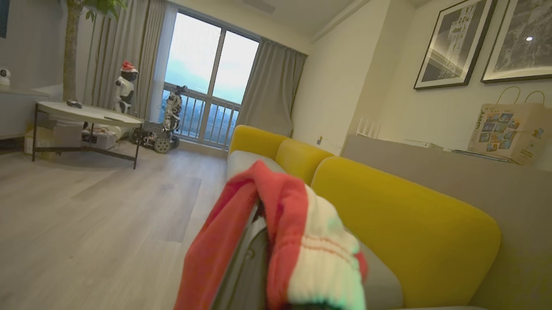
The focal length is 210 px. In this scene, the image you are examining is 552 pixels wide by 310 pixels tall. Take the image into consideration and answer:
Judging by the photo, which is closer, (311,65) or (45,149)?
(45,149)

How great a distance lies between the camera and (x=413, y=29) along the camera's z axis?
1951mm

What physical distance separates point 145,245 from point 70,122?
1557 mm

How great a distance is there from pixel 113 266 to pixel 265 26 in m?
3.626

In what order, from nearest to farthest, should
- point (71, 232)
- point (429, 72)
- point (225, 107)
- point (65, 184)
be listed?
1. point (71, 232)
2. point (65, 184)
3. point (429, 72)
4. point (225, 107)

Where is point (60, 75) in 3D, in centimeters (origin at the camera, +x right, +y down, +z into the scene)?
(-238.6, -89.4, 230.5)

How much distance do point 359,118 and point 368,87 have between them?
29.9 cm

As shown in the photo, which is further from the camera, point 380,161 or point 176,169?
point 176,169

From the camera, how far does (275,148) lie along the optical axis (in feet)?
9.480

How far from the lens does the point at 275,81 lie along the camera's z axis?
353.4cm

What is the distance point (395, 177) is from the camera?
113.0 centimetres

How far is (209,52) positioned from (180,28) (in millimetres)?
570

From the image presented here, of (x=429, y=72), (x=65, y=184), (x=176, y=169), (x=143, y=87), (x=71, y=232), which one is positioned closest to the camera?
(x=71, y=232)

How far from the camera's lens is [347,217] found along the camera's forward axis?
1.216 metres

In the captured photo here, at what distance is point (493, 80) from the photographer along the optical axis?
1.235 m

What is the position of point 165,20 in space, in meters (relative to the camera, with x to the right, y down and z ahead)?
(-1.655, -2.034, 3.190)

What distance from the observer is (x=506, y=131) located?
1003 mm

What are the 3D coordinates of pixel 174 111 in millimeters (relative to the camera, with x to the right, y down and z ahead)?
(-1436, -619, 3058)

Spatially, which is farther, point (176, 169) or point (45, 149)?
point (176, 169)

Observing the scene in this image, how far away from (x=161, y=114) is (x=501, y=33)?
3.789 m

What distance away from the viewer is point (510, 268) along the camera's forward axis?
723 mm

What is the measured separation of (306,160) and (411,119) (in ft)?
2.979

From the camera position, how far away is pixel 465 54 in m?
1.436
